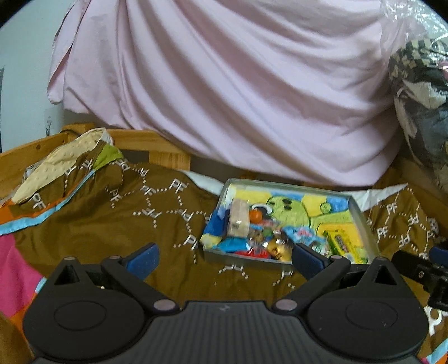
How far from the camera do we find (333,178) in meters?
0.534

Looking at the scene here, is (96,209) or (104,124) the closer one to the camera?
(96,209)

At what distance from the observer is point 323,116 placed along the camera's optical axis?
0.516m

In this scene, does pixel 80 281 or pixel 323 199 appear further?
pixel 323 199

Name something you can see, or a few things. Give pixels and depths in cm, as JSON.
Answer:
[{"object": "brown patterned blanket", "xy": [118, 224], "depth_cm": 31.2}]

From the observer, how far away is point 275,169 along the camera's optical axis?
53.7 cm

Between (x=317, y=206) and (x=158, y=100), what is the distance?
50.2cm

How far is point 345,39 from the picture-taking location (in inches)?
17.24

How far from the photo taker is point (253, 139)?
1.659 feet

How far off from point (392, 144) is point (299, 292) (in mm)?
742

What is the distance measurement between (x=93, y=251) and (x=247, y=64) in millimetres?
524

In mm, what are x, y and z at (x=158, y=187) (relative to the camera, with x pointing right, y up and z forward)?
(-148, 15, 442)

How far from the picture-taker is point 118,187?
0.387m

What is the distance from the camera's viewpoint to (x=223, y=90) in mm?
454

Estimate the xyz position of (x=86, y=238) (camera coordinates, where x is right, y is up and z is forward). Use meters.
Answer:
(-0.212, -0.068, 0.258)

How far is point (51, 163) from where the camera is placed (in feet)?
1.047

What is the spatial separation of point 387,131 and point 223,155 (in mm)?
560
